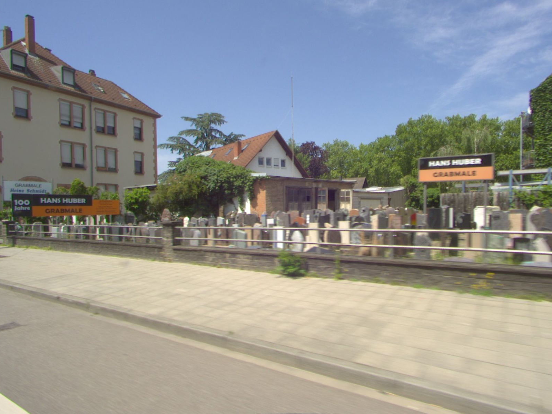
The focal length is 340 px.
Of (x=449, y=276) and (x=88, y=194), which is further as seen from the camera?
(x=88, y=194)

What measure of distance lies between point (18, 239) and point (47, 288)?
1011 centimetres

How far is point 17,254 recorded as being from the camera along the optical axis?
12.0 m

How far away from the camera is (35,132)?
27.5m

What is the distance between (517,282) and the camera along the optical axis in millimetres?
4765

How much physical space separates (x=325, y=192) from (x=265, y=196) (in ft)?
15.0

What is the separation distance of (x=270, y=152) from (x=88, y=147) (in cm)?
2190

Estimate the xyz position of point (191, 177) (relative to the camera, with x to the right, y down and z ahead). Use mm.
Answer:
(-5461, -1817, 22453)

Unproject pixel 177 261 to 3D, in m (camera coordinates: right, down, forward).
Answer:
(-2.58, 1.39, 9.08)

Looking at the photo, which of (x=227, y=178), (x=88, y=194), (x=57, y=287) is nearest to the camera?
(x=57, y=287)

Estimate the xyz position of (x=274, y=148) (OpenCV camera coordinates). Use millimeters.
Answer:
(-181, -7670, 46696)

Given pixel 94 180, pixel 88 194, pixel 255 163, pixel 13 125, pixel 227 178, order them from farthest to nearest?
pixel 255 163
pixel 94 180
pixel 13 125
pixel 227 178
pixel 88 194

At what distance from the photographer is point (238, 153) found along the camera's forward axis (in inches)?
1862

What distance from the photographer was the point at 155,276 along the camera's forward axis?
7.50 meters

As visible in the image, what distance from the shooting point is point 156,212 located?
75.3ft

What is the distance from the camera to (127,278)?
7.38 metres

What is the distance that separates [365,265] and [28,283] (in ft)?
23.0

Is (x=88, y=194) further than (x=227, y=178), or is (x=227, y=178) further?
(x=227, y=178)

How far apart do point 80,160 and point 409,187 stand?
37.6 m

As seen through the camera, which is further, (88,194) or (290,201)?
(290,201)

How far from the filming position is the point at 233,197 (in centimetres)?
2316

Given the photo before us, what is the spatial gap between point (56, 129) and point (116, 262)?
2514 centimetres

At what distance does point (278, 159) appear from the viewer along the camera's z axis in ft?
155
